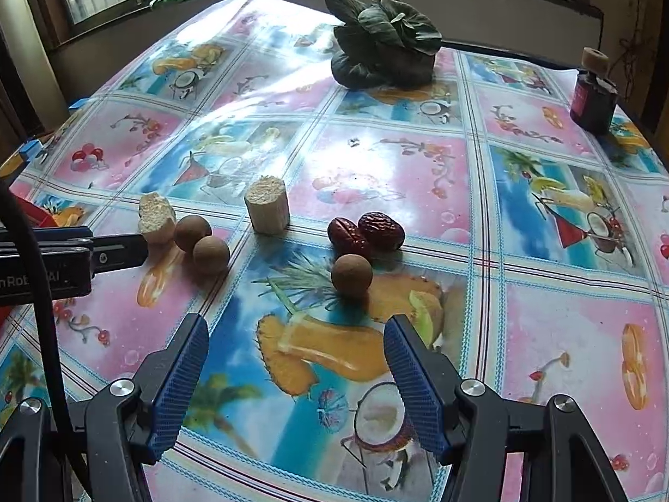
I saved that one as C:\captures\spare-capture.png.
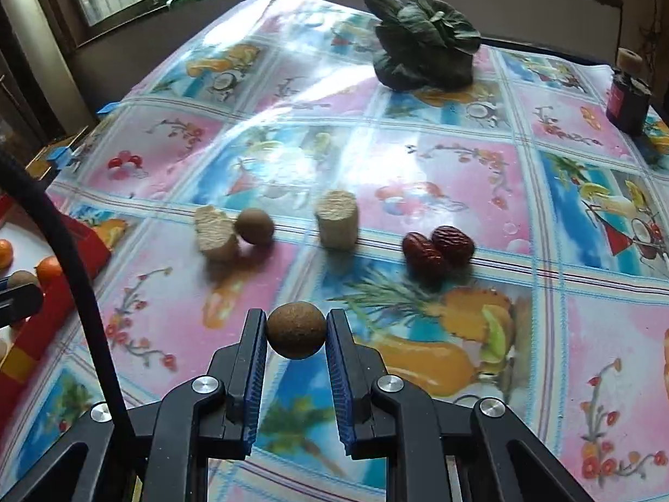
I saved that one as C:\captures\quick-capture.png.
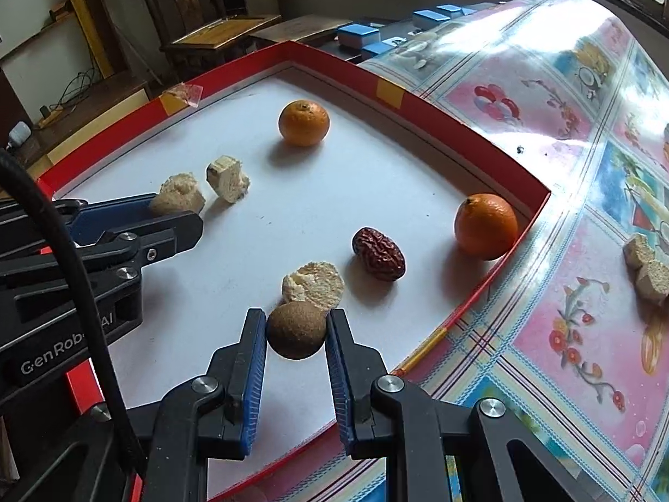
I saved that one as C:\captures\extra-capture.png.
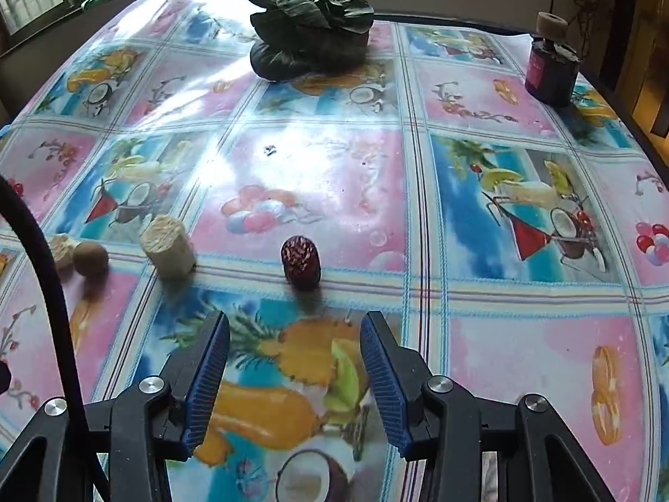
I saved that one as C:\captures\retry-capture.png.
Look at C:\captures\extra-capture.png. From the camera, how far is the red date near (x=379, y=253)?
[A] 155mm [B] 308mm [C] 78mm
[A] 155mm
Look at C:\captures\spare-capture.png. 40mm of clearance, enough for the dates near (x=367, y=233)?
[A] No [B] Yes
[B] Yes
